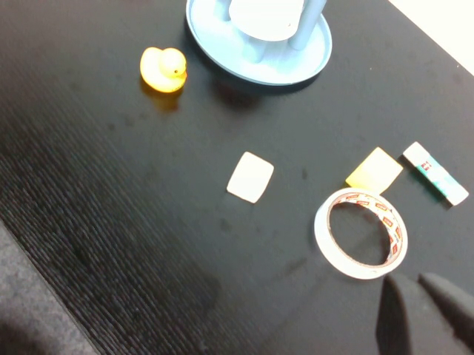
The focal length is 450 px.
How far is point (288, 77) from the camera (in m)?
0.57
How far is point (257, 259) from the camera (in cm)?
44.0
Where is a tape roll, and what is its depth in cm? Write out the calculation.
Location: (349, 266)
Opposite edges: (326, 199), (395, 268)
Size in pixels = sqrt((395 - 326)^2 + (268 - 199)^2) = 98 px
True size ≈ 9.6 cm
Depth = focal length * true size / size in pixels = 450 * 9.6 / 98 = 44.1 cm
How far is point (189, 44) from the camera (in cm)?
55.5
